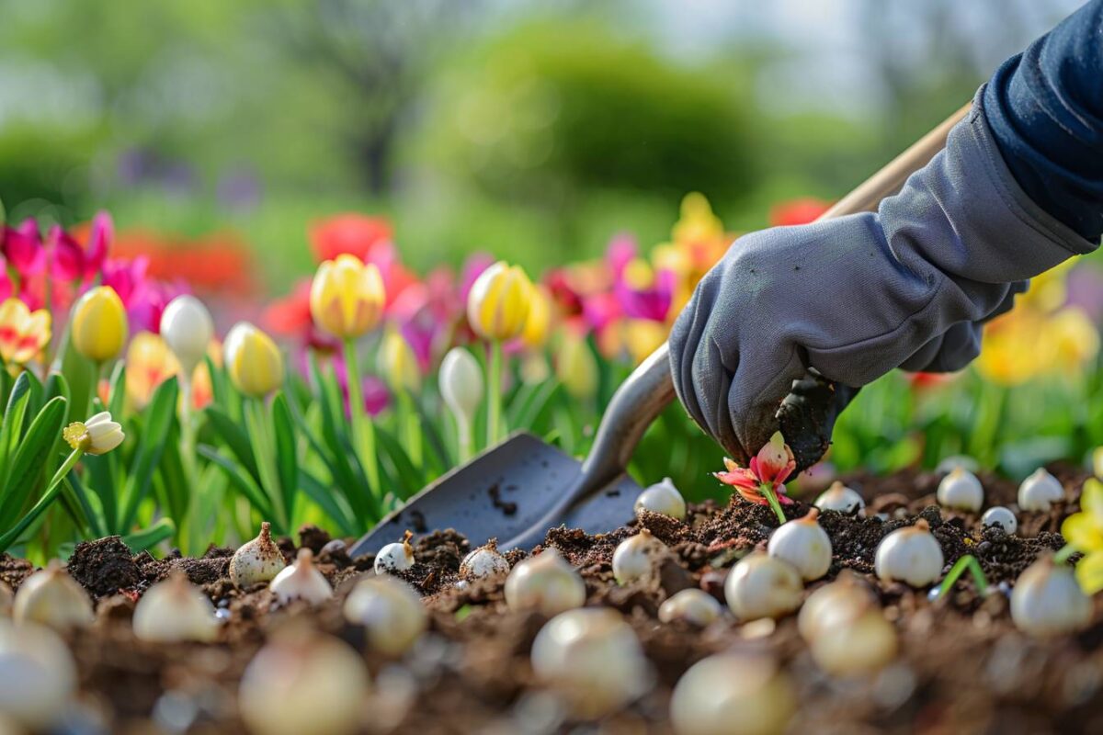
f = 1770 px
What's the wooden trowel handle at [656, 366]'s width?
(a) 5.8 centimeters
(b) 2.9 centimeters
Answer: (b)
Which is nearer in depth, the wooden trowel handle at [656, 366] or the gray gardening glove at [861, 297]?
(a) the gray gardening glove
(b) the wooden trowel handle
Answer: (a)
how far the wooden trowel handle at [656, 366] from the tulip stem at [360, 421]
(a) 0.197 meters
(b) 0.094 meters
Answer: (a)
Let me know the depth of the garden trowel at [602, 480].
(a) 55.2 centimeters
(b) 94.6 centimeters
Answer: (b)
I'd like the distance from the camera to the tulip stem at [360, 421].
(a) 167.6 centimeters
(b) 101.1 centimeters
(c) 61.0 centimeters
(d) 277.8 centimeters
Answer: (b)
